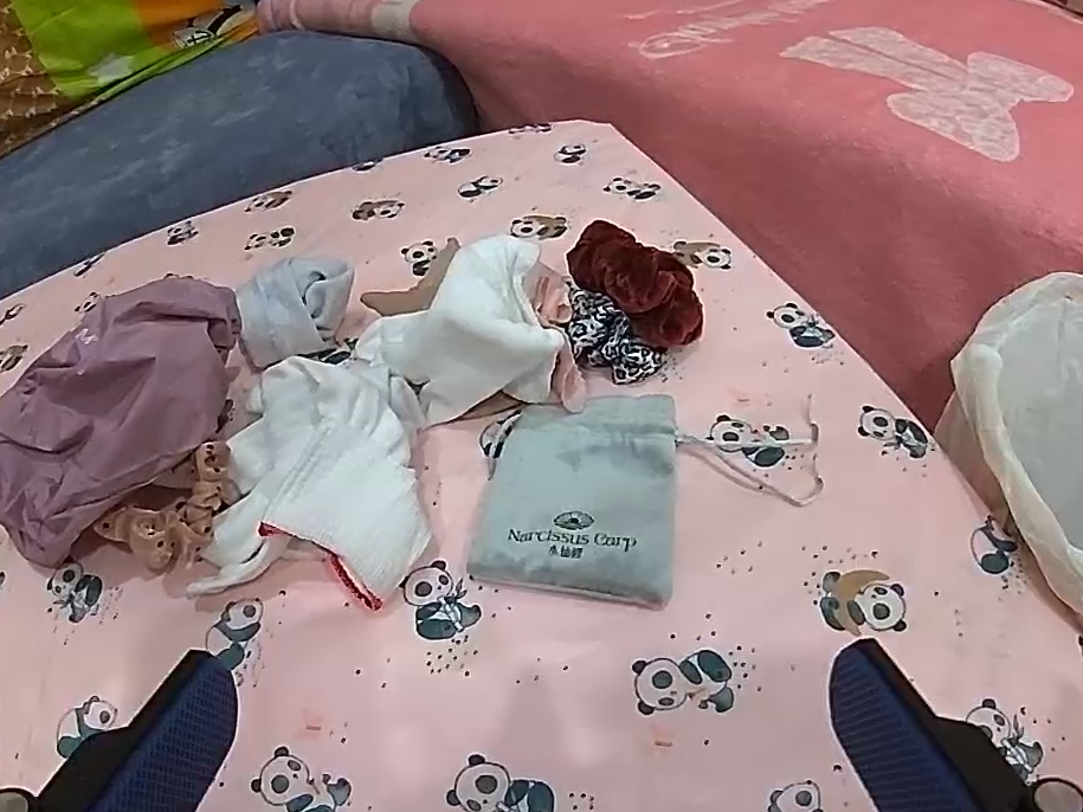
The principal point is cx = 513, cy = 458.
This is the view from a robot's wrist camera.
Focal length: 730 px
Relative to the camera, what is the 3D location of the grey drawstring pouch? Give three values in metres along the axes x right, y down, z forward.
[0.017, 0.023, 0.282]
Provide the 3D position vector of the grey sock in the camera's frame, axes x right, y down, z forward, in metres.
[-0.119, -0.070, 0.344]
